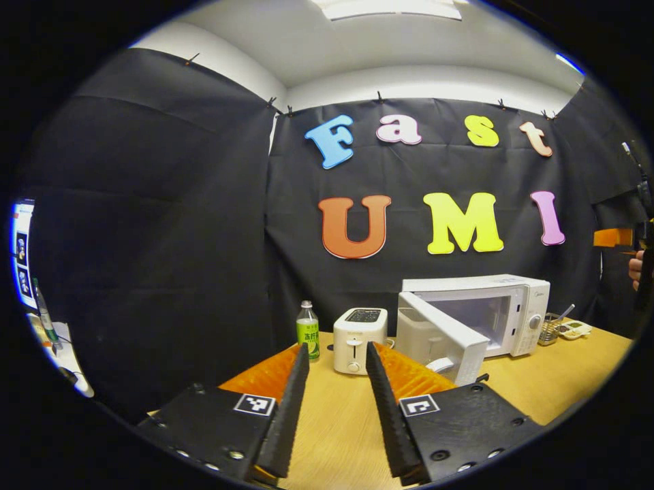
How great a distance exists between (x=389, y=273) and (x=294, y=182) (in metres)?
0.648

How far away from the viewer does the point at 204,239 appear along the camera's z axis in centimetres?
71.6

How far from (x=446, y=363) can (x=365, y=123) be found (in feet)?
3.858

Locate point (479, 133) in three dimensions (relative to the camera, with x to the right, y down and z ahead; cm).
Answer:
(77.5, -67.7, 78.4)

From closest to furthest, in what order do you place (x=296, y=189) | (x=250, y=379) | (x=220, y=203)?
(x=250, y=379) → (x=220, y=203) → (x=296, y=189)

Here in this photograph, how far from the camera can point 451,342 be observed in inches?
6.81

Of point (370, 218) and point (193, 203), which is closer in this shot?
point (193, 203)

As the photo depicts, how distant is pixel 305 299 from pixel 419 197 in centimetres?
70.5

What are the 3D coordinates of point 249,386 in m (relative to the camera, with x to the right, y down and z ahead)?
(-0.041, 0.080, 0.083)

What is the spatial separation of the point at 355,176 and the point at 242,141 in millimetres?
571

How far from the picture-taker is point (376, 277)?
2.799 feet

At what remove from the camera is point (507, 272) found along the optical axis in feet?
2.252

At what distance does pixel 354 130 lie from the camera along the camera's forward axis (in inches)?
38.33

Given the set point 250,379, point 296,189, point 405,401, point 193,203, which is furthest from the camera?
point 296,189

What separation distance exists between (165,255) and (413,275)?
0.925m

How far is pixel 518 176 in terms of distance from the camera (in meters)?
0.698

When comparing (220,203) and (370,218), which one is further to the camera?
(370,218)

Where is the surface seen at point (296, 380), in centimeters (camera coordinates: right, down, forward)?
(-1.8, 8.1, 9.5)

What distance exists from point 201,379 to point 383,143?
1.419m

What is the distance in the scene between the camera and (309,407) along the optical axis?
0.311 m

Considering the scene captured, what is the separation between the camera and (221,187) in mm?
781

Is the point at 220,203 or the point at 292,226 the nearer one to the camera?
the point at 220,203

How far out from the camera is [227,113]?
75.9 centimetres
